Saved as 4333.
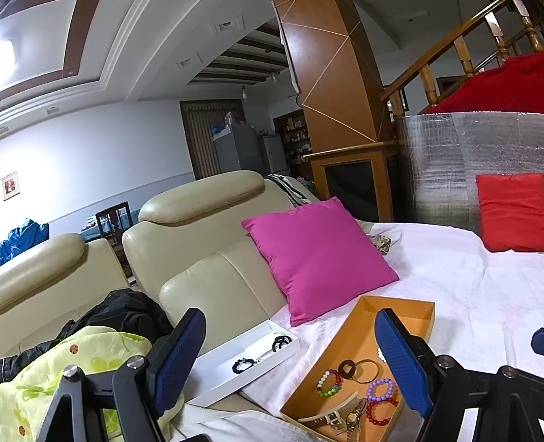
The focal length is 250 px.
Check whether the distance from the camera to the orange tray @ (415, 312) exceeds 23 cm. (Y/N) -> Y
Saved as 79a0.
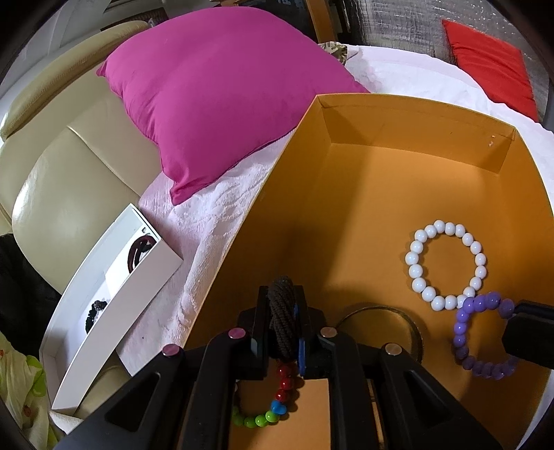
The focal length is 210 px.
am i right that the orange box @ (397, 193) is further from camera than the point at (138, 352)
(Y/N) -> N
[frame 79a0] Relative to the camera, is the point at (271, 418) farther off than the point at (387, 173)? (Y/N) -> N
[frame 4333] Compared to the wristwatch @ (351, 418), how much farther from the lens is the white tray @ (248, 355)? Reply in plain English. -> Subtracting the depth of the wristwatch @ (351, 418) from that of the white tray @ (248, 355) gives 25.0 cm.
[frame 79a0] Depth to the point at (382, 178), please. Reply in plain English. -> The z-distance from the camera to the point at (382, 178) is 16.4 cm.
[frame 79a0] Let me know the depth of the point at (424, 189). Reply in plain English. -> The camera's distance to the point at (424, 189) comes out to 14.4 cm.
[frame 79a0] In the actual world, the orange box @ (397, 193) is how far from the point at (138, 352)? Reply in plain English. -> The real-world distance between the orange box @ (397, 193) and the point at (138, 352) is approximately 30.1 cm.
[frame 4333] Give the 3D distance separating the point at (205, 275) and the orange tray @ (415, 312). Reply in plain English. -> The estimated distance from the orange tray @ (415, 312) to the point at (205, 275) is 57.8 cm.
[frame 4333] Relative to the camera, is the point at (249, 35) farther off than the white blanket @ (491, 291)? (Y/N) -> Y
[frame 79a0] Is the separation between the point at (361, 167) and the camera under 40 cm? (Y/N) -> Y
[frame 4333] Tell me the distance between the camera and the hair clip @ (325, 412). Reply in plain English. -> From the lens, the hair clip @ (325, 412) is about 34.5 cm away.
